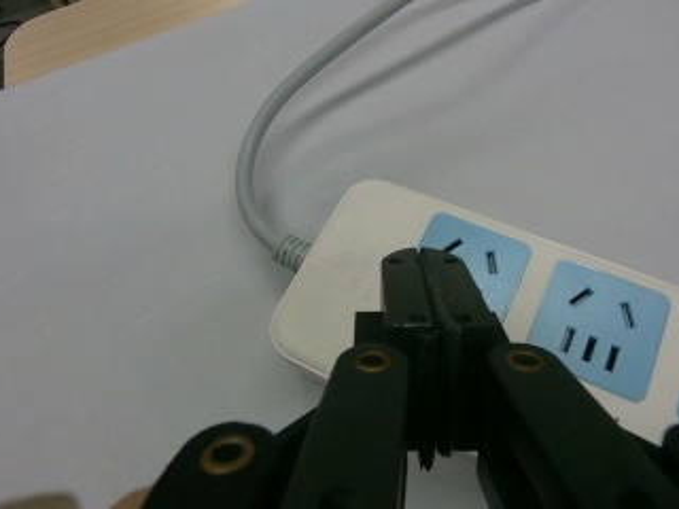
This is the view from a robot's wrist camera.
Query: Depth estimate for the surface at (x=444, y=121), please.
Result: approximately 8.1 in
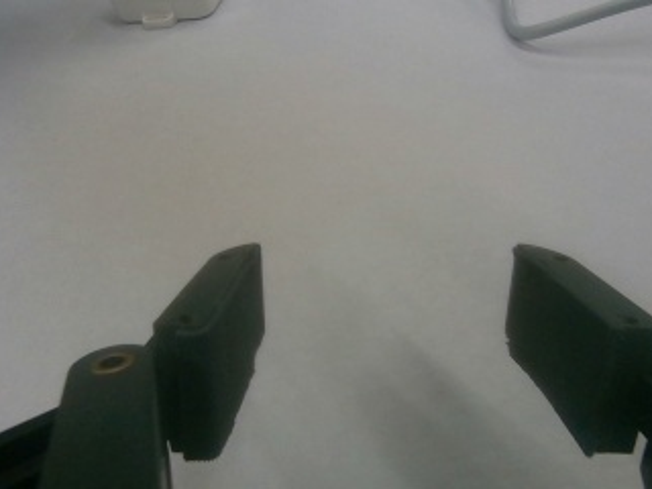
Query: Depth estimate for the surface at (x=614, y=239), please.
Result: approximately 6.3 in
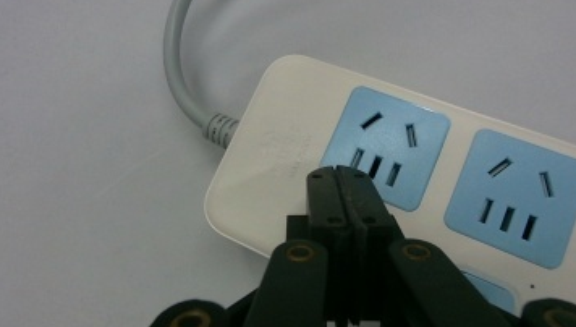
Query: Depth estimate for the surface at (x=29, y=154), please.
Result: approximately 7.0 in
